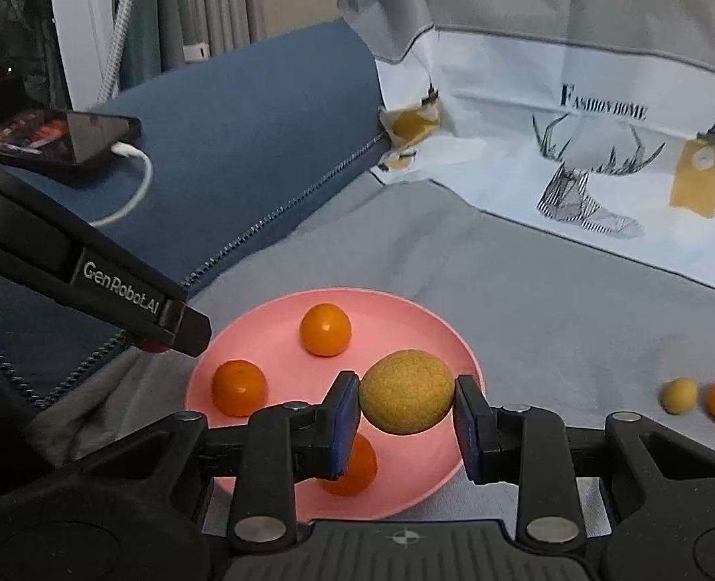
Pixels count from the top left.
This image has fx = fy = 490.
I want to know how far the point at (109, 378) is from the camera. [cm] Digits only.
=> 33.6
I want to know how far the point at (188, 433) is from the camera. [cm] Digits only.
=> 8.9
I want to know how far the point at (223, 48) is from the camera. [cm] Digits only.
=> 92.9
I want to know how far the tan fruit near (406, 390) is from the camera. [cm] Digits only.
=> 13.6
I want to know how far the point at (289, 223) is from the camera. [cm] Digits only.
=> 51.5
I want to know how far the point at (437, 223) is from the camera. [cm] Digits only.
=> 50.7
